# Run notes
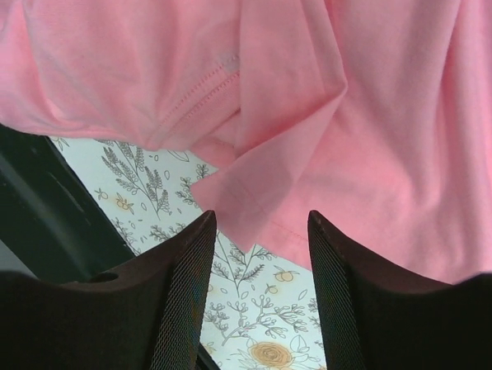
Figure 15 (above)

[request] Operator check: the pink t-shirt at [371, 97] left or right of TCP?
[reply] Right.
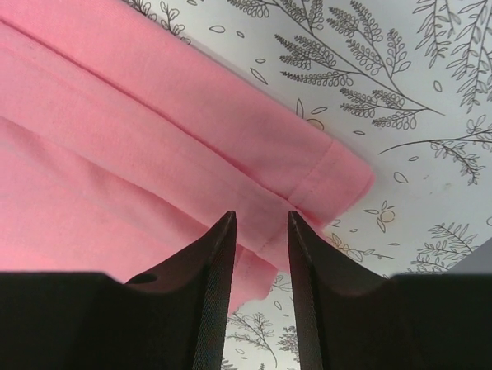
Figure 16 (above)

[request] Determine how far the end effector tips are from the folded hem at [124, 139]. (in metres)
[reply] 0.071 m.
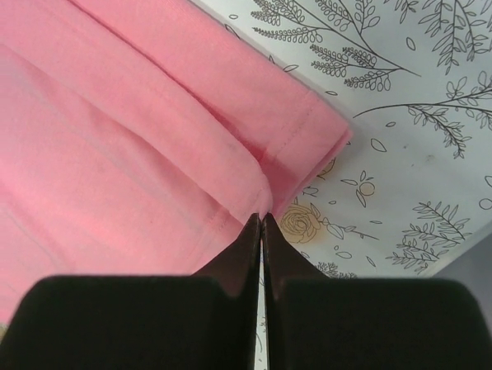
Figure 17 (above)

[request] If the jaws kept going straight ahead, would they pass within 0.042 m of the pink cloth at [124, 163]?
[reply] No.
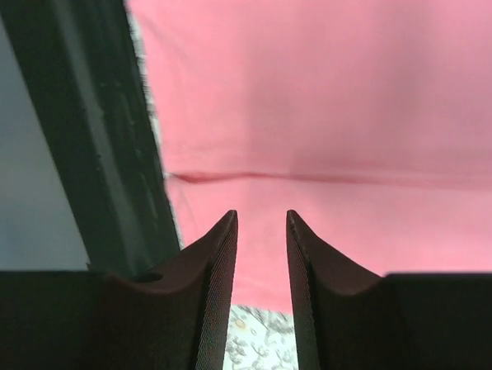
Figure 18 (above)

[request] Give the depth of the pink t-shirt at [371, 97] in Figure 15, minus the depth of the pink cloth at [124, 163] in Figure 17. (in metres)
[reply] -0.033 m.
